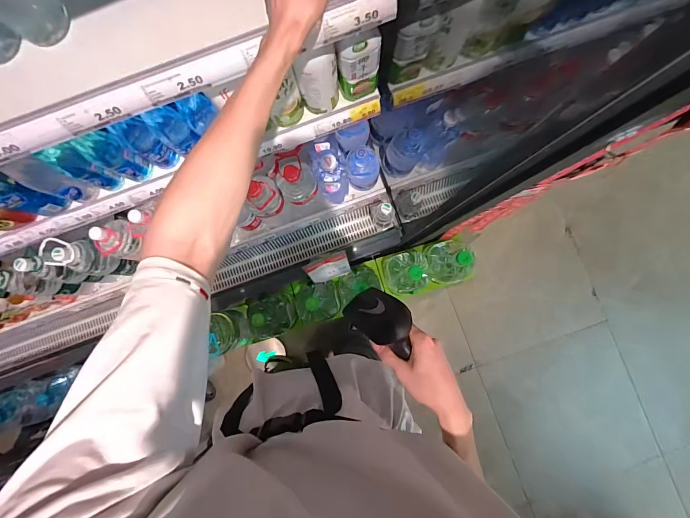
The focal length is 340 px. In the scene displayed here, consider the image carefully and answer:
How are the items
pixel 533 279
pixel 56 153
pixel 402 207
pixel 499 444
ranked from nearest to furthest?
pixel 56 153, pixel 402 207, pixel 499 444, pixel 533 279

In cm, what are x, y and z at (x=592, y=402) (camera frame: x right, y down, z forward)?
(118.8, 68.8, 164.1)

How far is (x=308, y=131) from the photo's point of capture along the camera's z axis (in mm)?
765

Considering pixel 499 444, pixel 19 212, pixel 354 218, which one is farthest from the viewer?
pixel 499 444

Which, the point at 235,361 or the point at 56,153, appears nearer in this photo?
the point at 56,153

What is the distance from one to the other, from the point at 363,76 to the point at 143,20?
369 mm

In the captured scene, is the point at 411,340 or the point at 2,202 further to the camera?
the point at 2,202

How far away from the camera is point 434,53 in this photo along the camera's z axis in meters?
0.680

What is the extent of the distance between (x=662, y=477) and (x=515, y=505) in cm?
76.5

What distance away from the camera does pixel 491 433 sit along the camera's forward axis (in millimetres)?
1427

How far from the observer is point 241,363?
57.72 inches

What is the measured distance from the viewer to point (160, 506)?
0.220 m

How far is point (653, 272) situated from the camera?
1.409m

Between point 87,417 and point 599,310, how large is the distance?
175.3 cm

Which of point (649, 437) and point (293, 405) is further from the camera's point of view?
point (649, 437)

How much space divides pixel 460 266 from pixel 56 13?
1.109m

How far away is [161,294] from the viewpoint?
26.6cm

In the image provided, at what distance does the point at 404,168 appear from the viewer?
41.37 inches

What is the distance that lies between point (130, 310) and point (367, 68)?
59.1 centimetres

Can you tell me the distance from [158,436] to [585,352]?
1879 millimetres

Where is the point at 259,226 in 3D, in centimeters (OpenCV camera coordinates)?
(-28.1, -10.5, 112.4)

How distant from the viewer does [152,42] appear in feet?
1.584

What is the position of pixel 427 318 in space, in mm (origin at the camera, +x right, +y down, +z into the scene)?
(373, 266, 1541)
